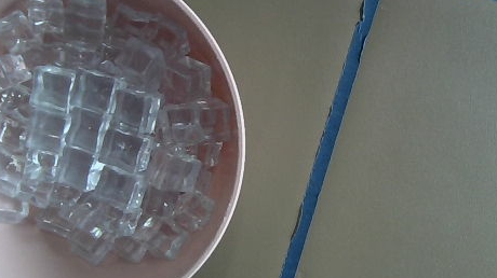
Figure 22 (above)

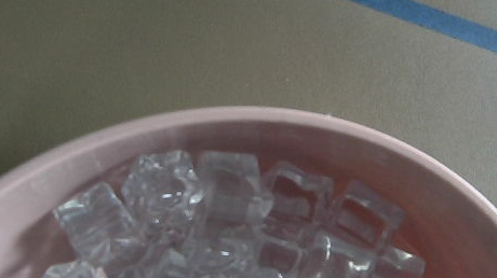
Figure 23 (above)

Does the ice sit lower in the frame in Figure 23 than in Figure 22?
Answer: yes
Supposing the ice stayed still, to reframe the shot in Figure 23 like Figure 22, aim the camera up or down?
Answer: down
